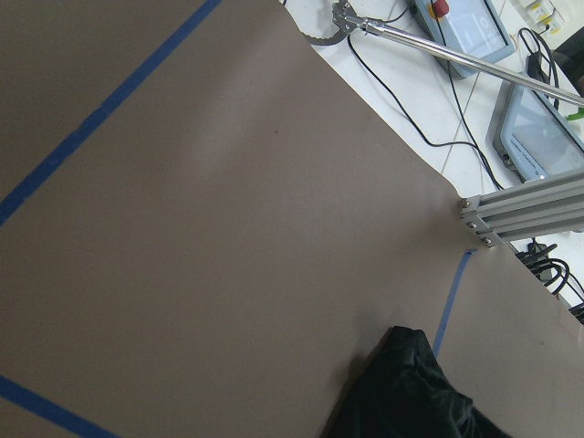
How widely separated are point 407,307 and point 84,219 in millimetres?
322

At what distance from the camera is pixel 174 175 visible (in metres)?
0.34

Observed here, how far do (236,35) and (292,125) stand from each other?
0.10m

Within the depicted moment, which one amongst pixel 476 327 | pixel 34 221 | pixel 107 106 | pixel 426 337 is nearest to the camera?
pixel 34 221

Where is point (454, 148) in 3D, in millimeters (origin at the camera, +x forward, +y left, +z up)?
(736, -281, 127)

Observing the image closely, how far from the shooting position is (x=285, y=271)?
381 millimetres

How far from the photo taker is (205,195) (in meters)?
0.36

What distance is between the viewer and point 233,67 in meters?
0.40

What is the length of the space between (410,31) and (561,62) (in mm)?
913

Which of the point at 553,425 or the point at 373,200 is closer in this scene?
the point at 373,200

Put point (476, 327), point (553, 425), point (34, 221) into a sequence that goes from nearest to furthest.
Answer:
point (34, 221) < point (476, 327) < point (553, 425)

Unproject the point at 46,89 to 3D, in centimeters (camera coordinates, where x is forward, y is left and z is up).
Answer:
(30.7, 17.8, 9.5)

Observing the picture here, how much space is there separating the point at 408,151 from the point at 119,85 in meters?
0.32

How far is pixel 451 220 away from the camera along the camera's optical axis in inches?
20.38

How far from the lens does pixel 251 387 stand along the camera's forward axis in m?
0.34

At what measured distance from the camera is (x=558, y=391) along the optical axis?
0.57 metres

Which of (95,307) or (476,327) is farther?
(476,327)

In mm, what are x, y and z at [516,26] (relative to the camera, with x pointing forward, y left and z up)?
(965, -510, 447)

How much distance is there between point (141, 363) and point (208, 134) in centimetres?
19.2

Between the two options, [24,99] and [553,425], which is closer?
[24,99]

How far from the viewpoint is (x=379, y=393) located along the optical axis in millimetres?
384

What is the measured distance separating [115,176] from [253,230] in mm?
120

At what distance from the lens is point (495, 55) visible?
0.81 m
